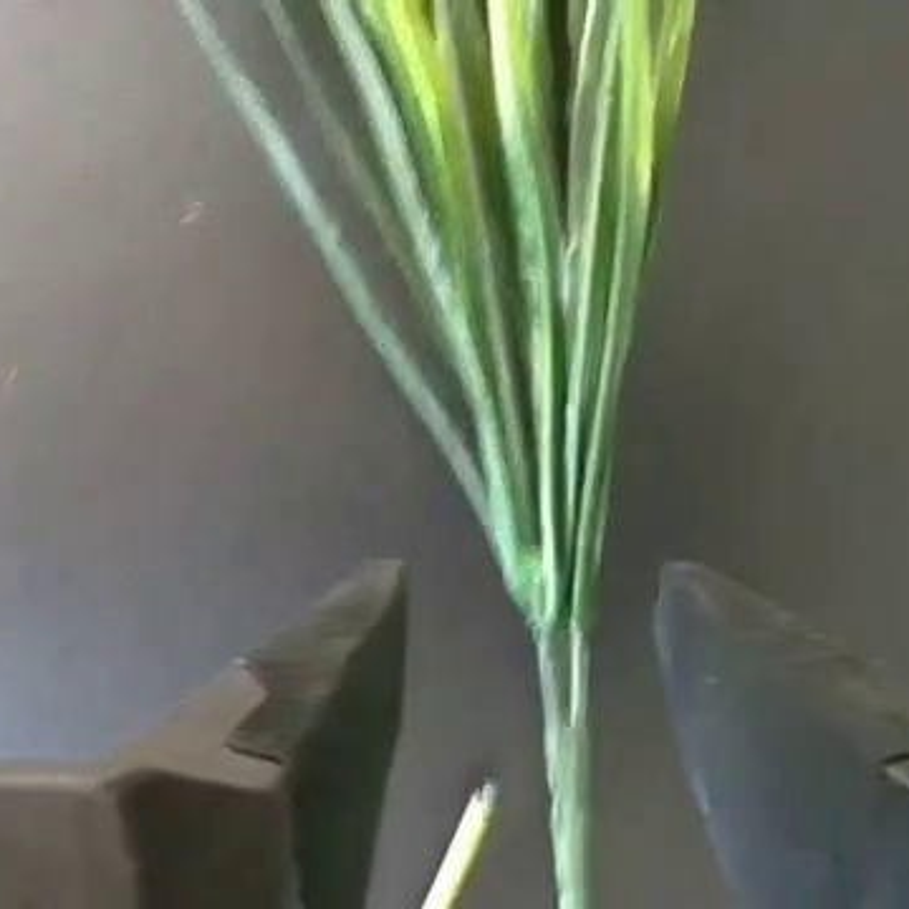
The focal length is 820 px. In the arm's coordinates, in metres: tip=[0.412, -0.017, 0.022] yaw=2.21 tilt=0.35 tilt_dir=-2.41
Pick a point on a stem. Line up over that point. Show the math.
Stem: at (554, 481)
Going straight down, the gripper lands at: (536, 583)
Error right in the image ~ 0.002 m
Error up in the image ~ 0.016 m
Image right, in the arm's axes = (cos(yaw), sin(yaw)) = (cos(2.21), sin(2.21)) = (-0.597, 0.803)
Image up, in the arm's axes = (-sin(yaw), cos(yaw)) = (-0.803, -0.597)
Move = error right * image right + error up * image up = 0.002 * (-0.597, 0.803) + 0.016 * (-0.803, -0.597) = (-0.014, -0.008) m
Target = tip + move = (0.412, -0.017) + (-0.014, -0.008) = (0.398, -0.025) m
Distance to move = sqrt((-0.014)**2 + (-0.008)**2) = 0.016 m
Already lined up (within 0.02 m)? 0.016 < 0.02, so yes
